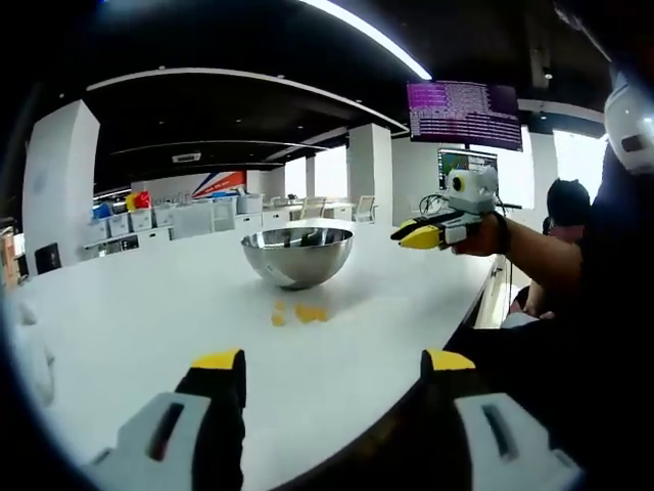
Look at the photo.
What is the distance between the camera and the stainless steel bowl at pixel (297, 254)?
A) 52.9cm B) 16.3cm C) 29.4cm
C
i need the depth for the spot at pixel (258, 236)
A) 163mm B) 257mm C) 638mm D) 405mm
D
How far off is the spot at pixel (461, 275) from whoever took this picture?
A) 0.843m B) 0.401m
B
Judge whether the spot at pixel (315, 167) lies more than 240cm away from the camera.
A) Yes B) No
A
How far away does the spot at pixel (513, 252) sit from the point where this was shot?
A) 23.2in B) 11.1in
B
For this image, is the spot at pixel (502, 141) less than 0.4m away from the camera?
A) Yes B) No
B
